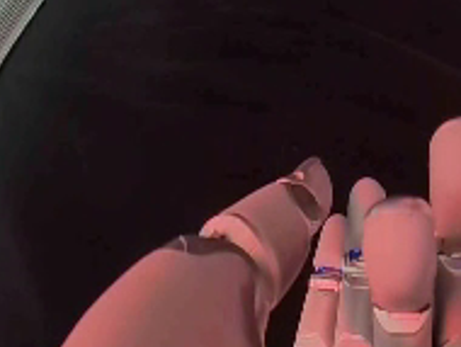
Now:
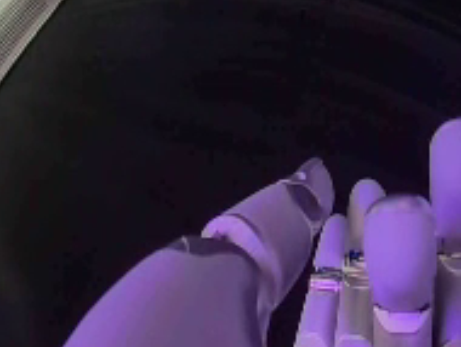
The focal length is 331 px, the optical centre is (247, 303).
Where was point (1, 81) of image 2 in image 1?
[2, 63]
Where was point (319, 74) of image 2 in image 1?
[323, 29]
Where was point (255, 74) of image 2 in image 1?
[260, 32]
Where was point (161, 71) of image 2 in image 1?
[164, 37]
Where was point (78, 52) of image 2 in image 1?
[79, 26]
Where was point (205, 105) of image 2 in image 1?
[210, 66]
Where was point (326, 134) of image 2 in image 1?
[330, 94]
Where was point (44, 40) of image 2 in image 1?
[44, 18]
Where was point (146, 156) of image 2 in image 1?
[154, 120]
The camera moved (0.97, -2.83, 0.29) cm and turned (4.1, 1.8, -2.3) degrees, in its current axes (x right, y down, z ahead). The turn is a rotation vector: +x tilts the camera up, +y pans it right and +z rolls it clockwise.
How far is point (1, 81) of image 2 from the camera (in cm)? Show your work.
Same point in image 1: (2, 63)
Lens distortion: too large to triangulate
Depth by eye ≈ 112.4 cm
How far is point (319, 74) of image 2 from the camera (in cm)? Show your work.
Same point in image 1: (323, 29)
Lens distortion: too large to triangulate
Depth by eye ≈ 82.2 cm
